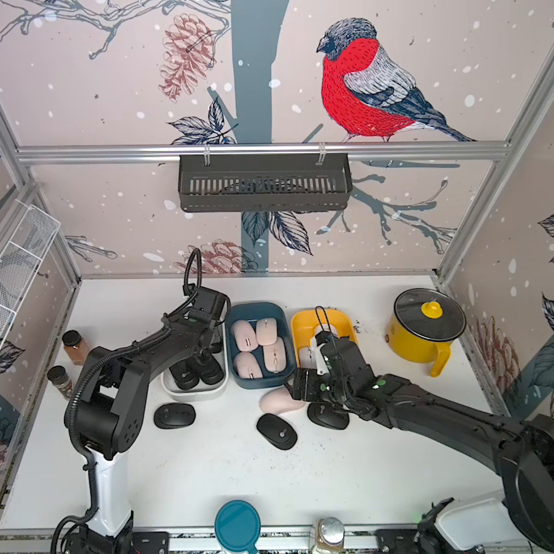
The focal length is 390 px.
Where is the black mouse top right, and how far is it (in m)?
(322, 412), 0.904 m
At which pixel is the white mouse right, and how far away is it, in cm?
(306, 354), 101.4 cm
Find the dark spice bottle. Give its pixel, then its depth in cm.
(55, 374), 89.3 cm
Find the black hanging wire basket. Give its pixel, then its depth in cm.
(245, 183), 107.0 cm
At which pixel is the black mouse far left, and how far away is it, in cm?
(167, 415), 90.4 cm
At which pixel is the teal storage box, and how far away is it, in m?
(260, 338), 1.042 m
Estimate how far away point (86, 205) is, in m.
1.087
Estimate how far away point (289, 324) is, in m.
1.033
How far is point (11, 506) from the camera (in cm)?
81.2
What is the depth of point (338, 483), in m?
0.837
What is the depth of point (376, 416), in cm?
63.4
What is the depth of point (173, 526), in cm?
78.2
